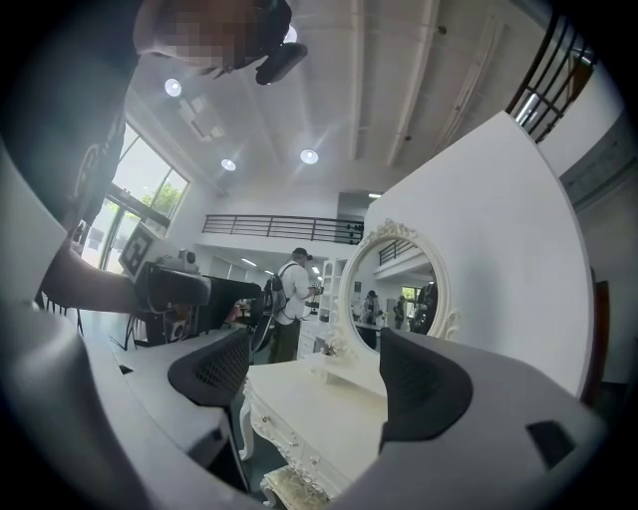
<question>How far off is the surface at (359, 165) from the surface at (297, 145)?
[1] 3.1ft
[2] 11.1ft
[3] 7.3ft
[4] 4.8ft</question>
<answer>3</answer>
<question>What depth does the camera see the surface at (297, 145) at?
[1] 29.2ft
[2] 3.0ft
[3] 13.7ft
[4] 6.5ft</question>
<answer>3</answer>
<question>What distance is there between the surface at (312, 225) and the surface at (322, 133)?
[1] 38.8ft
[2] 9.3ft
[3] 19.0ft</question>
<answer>2</answer>
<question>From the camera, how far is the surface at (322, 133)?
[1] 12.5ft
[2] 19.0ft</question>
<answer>1</answer>
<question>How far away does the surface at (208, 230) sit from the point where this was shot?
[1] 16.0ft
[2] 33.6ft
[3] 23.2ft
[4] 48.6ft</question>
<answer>1</answer>
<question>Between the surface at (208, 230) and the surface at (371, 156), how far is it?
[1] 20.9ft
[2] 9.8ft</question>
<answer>1</answer>
